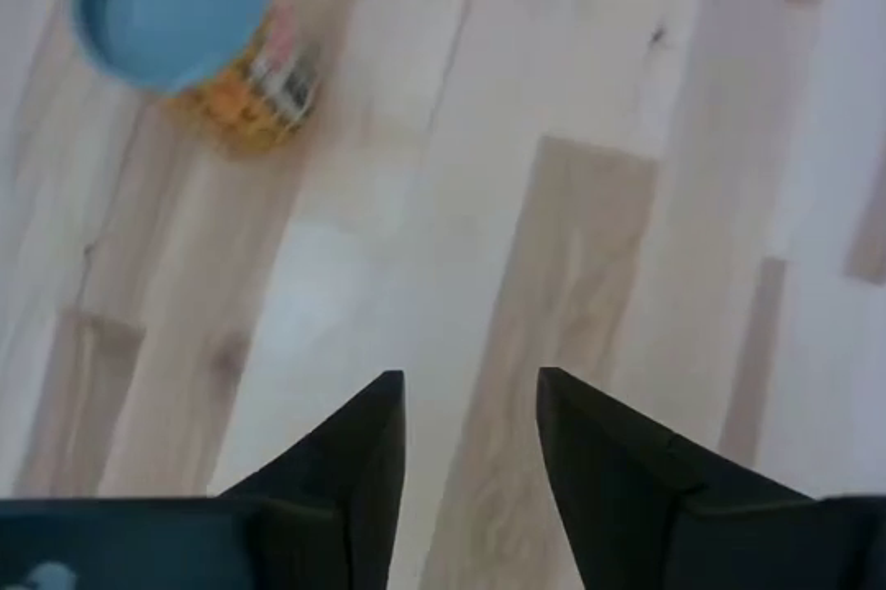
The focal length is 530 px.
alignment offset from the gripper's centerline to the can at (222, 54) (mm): left by 71 and up by 71
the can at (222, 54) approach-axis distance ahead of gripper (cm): 8
